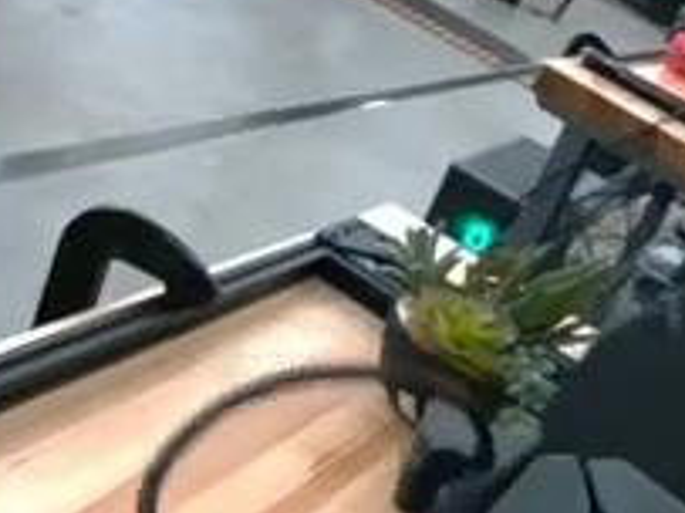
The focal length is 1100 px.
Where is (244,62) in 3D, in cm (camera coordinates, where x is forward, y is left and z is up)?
(383.5, 31.4, 65.2)

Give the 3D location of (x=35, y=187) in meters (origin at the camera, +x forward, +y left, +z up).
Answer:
(2.601, 0.679, 0.152)

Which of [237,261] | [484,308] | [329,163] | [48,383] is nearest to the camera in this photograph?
[48,383]

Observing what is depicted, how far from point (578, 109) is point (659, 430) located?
1.451 meters

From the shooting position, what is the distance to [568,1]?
5.103m

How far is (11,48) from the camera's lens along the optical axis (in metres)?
3.249

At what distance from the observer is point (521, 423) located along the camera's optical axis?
0.648m

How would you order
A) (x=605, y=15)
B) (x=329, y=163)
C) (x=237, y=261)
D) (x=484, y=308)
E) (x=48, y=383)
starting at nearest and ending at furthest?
(x=48, y=383), (x=484, y=308), (x=237, y=261), (x=329, y=163), (x=605, y=15)

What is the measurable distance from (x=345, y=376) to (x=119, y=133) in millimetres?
2422

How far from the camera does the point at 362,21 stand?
190.01 inches

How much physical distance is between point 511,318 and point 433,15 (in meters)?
4.702

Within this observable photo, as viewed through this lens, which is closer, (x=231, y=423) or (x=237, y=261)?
(x=231, y=423)

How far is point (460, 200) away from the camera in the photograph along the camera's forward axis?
7.358 feet

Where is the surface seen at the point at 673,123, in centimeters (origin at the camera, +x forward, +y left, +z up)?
(174.9, -54.2, 21.9)

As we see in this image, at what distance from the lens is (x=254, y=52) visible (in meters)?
3.986

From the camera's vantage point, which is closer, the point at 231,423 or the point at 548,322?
the point at 231,423

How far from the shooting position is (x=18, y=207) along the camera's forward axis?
2.497 m

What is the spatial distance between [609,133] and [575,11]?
373.6 centimetres

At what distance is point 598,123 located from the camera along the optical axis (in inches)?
67.85

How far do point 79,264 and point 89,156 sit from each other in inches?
87.12

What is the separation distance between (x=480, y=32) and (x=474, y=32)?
36 mm

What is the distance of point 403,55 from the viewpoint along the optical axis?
4.645 metres
